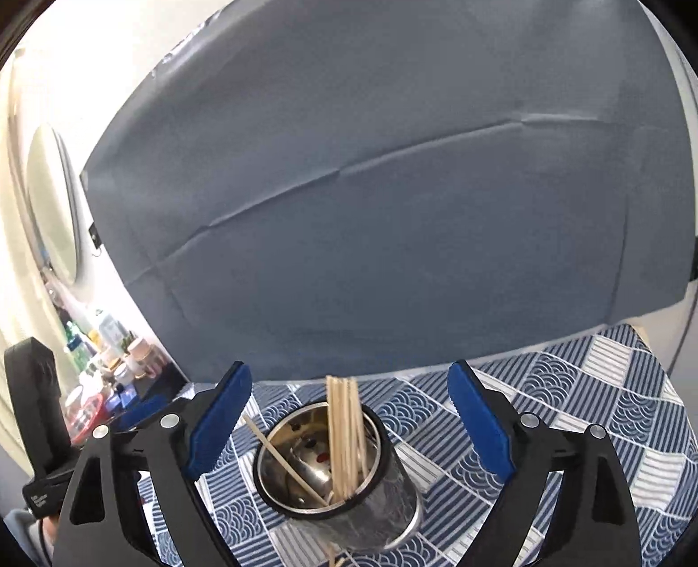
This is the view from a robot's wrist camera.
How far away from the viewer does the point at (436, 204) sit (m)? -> Approx. 0.284 m.
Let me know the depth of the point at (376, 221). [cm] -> Approx. 31.0 cm.
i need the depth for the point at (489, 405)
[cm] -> Approx. 7.7 cm.
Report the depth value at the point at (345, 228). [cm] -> Approx. 32.1 cm.
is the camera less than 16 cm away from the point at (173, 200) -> No.
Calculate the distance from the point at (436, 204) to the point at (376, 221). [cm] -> Approx. 7.2 cm.
